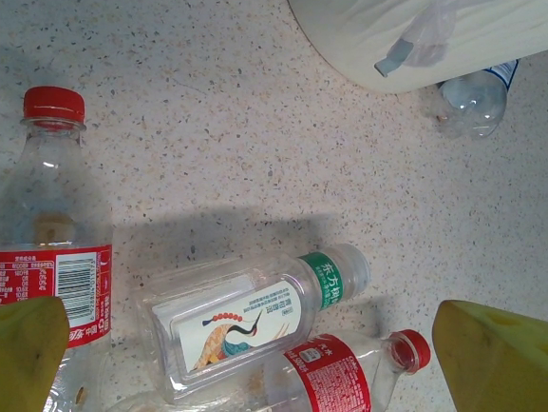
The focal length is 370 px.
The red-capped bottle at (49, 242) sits 4.7 in from the gripper's fingertips.
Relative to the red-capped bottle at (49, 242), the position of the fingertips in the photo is lower.
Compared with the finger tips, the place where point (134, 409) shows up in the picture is lower.
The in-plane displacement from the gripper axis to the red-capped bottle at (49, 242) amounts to 3.6 in left and 1.1 in down.
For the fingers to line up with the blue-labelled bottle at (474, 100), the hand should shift 8.3 in right.
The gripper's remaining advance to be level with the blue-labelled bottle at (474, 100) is 11.0 in.
